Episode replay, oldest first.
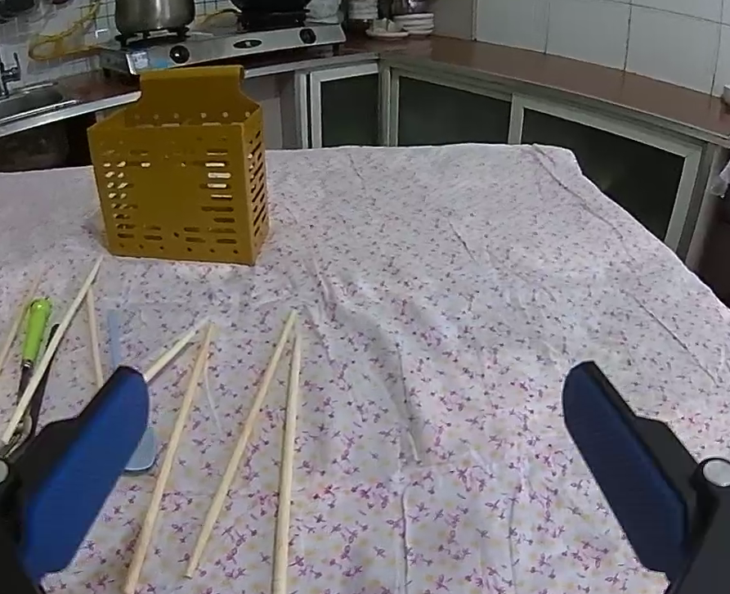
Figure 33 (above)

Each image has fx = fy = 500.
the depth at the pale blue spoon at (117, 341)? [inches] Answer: 13.9
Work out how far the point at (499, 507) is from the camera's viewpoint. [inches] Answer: 9.9
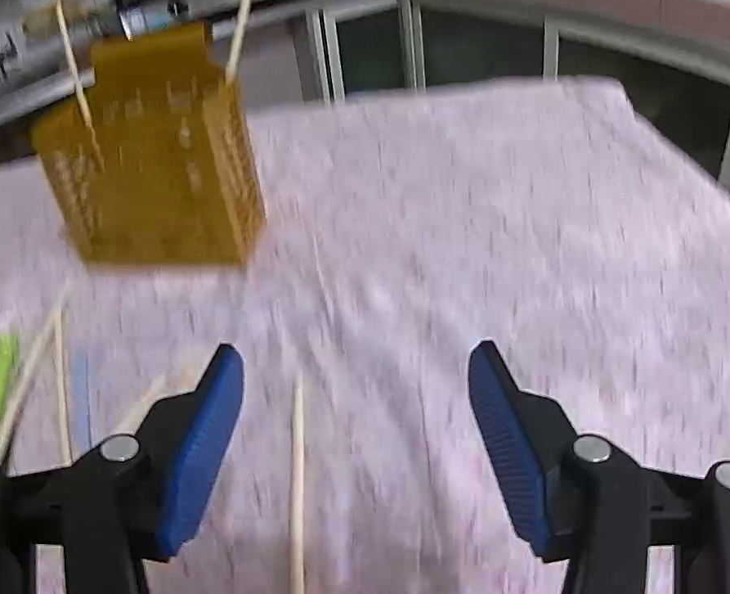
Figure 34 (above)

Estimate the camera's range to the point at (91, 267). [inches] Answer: 14.9
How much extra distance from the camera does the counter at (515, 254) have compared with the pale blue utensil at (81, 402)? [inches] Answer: 2.6
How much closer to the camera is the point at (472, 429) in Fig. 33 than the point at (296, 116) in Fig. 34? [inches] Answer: 10.5
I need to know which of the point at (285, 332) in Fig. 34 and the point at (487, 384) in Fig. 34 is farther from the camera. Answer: point at (285, 332) in Fig. 34
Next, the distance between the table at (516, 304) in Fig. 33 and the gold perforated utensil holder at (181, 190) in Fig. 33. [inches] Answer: 11.9
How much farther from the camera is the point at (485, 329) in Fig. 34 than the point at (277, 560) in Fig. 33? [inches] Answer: 3.0
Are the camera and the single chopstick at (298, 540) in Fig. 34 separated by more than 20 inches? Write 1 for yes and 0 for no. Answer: 0
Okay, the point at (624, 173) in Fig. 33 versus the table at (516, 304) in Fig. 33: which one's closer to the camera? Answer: table at (516, 304) in Fig. 33
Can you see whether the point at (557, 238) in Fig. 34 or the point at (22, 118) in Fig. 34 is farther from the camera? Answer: point at (22, 118) in Fig. 34
